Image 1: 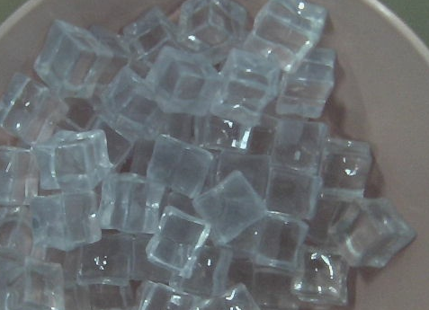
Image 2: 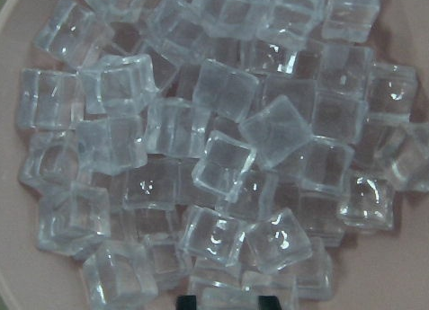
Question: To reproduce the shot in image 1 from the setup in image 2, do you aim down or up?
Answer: Up.

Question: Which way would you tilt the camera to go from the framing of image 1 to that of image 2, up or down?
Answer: Down.

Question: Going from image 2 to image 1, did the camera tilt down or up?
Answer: Up.

